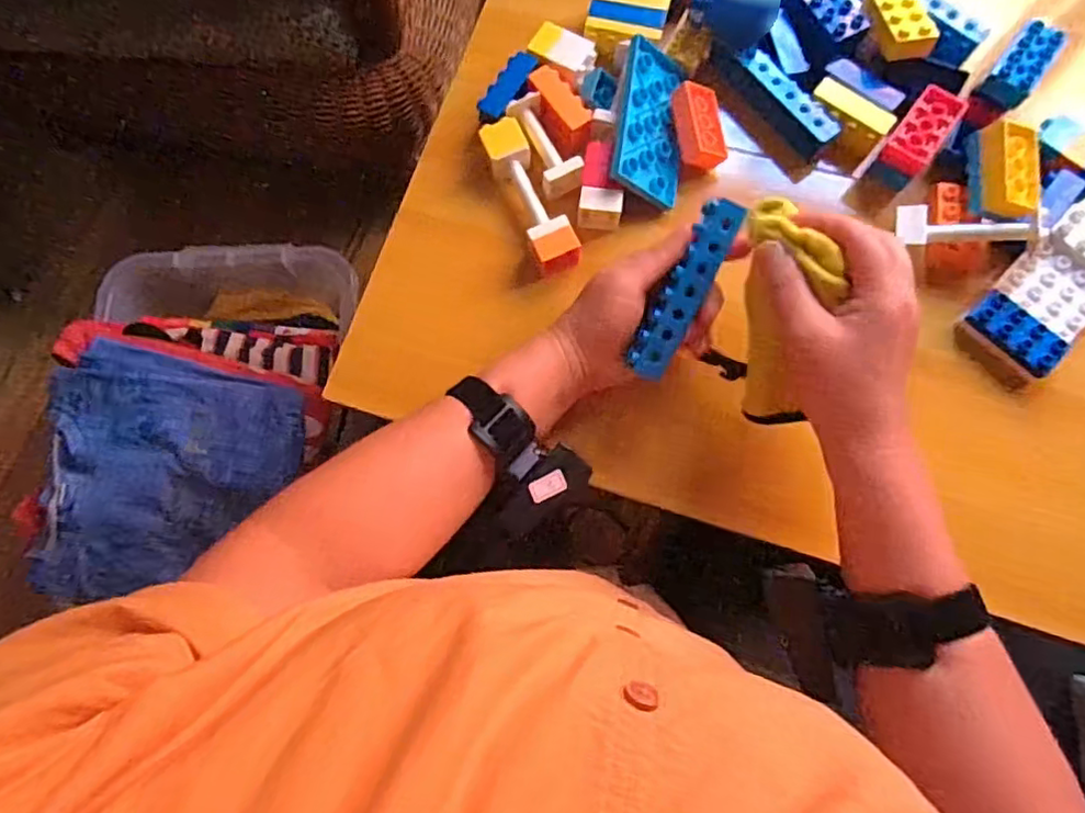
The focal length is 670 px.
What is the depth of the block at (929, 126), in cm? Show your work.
Endpoints: (953, 93), (895, 169)
Actual size ≈ 7.3 cm
Apparent size = sqrt((953 - 895)^2 + (169 - 93)^2) = 96 px
Depth = focal length * actual size / apparent size = 670 * 7.3 / 96 = 50.9 cm
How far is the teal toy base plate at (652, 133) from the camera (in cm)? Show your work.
Endpoints: (653, 42), (643, 201)
Actual size ≈ 12.6 cm
Apparent size = sqrt((653 - 643)^2 + (201 - 42)^2) = 159 px
Depth = focal length * actual size / apparent size = 670 * 12.6 / 159 = 53.1 cm
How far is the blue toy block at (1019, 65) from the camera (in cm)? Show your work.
Endpoints: (1054, 25), (990, 106)
Actual size ≈ 7.8 cm
Apparent size = sqrt((1054 - 990)^2 + (106 - 25)^2) = 103 px
Depth = focal length * actual size / apparent size = 670 * 7.8 / 103 = 50.7 cm
